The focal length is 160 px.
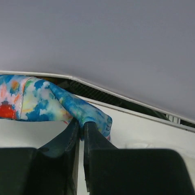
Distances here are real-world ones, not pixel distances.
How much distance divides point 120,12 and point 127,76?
192mm

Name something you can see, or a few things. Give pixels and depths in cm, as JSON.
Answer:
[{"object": "fabric", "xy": [40, 99], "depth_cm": 14.3}]

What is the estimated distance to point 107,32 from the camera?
318mm

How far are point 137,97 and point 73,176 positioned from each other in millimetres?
482

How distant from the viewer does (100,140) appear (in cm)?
8.7

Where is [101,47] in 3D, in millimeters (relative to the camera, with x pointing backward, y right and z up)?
(-364, 8, 112)

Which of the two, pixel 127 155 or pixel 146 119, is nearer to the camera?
pixel 127 155

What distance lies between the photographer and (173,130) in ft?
1.632

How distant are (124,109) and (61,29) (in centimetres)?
31.2

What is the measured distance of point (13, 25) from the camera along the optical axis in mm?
380

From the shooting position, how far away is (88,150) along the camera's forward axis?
0.232 ft

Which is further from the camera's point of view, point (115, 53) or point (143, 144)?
point (143, 144)

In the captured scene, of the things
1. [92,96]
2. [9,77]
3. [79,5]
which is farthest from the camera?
[92,96]

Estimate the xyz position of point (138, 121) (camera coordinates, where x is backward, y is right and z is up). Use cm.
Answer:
(-51.4, 12.8, -7.5)

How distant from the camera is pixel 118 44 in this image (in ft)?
1.107

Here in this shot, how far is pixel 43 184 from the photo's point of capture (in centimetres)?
3.7

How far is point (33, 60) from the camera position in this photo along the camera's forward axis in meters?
0.514

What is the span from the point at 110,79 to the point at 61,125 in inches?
8.33
